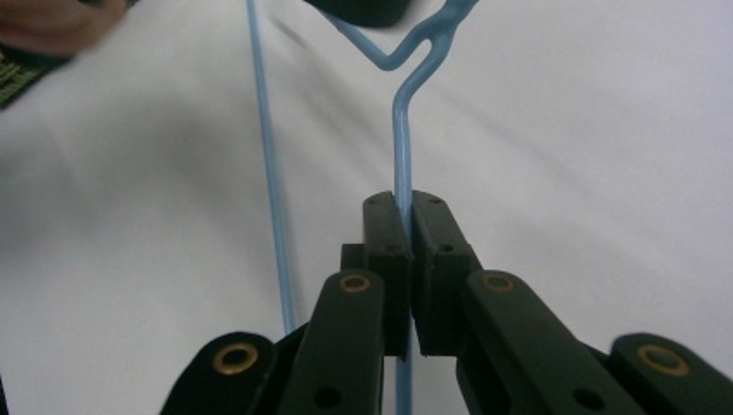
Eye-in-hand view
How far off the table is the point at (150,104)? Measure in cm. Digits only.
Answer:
0.0
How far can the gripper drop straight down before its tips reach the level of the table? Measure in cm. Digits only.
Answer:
4.9
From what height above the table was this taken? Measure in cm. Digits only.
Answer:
15.6
